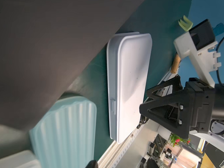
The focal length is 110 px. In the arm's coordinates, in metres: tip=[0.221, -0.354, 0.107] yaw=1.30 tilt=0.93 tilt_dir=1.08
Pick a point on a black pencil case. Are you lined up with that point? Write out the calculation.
Black pencil case: at (35, 50)
Going straight down, the gripper lands at: (73, 114)
Error right in the picture: about -0.012 m
Error up in the picture: about 0.074 m
Picture right, in the arm's axes = (cos(yaw), sin(yaw)) = (cos(1.30), sin(1.30)) = (0.267, 0.964)
Picture up, in the arm's axes = (-sin(yaw), cos(yaw)) = (-0.964, 0.267)
Move = error right * picture right + error up * picture up = -0.012 * (0.267, 0.964) + 0.074 * (-0.964, 0.267) = (-0.075, 0.008) m
Target = tip + move = (0.221, -0.354) + (-0.075, 0.008) = (0.146, -0.346) m
Distance to move = sqrt((-0.075)^2 + 0.008^2) = 0.075 m
Lined up (within 0.02 m)? 0.075 >= 0.02, so no
